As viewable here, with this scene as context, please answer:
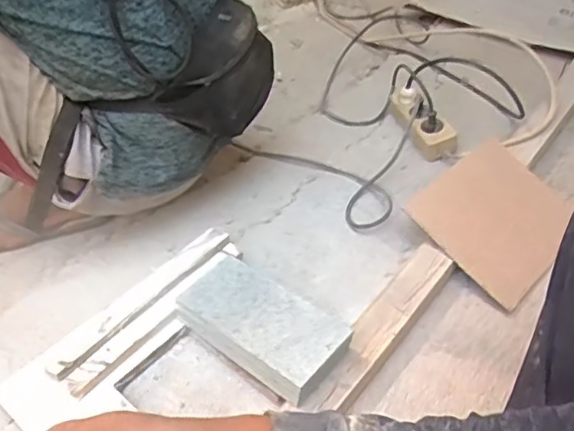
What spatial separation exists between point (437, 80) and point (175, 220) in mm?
653

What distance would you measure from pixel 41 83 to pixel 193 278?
309 millimetres

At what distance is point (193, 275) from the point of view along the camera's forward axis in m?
0.779

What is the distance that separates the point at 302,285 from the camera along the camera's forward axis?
2.763 ft

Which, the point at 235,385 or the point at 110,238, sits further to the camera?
the point at 110,238

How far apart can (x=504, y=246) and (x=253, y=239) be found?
37.3 cm

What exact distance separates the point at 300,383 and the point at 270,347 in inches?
2.11

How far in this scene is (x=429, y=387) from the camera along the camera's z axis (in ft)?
2.465

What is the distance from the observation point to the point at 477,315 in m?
0.816

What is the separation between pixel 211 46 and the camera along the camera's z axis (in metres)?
0.758

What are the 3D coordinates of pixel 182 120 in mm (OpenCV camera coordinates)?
(-135, -124, 759)

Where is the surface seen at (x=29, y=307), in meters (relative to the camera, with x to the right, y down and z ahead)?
(-0.357, 0.128, 0.800)

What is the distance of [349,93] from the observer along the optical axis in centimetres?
123.5

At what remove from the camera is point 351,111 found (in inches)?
45.15

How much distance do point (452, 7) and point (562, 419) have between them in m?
1.253

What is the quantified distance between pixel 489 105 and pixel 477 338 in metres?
0.577

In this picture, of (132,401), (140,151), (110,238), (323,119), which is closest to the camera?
(132,401)

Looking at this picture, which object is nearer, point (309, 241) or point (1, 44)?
point (1, 44)

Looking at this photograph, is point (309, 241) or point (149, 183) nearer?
point (149, 183)

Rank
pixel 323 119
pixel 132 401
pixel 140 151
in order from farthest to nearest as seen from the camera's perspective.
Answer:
pixel 323 119 > pixel 140 151 > pixel 132 401

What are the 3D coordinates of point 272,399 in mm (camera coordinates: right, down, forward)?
(-18, 219, 701)

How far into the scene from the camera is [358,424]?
286 millimetres

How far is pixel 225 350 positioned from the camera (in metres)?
0.706
